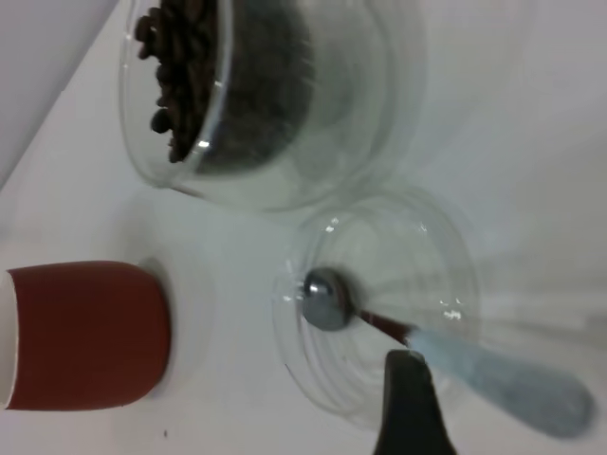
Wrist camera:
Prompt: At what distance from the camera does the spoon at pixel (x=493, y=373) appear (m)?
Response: The camera is separated from the spoon at pixel (x=493, y=373) by 0.178 metres.

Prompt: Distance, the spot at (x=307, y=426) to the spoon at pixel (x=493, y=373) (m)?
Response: The 3D distance between the spot at (x=307, y=426) and the spoon at pixel (x=493, y=373) comes to 0.098 metres.

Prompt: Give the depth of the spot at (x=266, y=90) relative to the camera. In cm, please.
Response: The range from the camera to the spot at (x=266, y=90) is 18.8 centimetres.

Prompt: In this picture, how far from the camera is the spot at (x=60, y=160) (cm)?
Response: The camera sees the spot at (x=60, y=160) at a depth of 57.6 centimetres.

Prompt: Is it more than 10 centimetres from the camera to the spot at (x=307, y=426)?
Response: yes

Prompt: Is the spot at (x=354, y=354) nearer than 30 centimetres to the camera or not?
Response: yes

